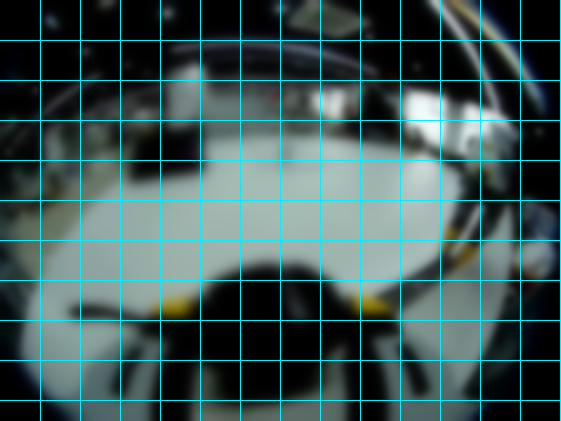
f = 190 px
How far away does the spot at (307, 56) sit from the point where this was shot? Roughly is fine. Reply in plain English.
Maybe 353 cm.
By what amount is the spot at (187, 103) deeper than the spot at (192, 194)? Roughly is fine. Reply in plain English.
My estimate is 335 cm.
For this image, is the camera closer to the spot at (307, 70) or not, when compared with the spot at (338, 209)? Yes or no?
No.
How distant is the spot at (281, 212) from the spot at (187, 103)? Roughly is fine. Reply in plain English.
491 cm or so.
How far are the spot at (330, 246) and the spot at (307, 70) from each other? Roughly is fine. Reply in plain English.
roughly 651 cm
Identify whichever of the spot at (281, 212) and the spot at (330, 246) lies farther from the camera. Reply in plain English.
The spot at (281, 212) is the more distant one.
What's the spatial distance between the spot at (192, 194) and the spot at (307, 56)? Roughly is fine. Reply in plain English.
approx 525 cm
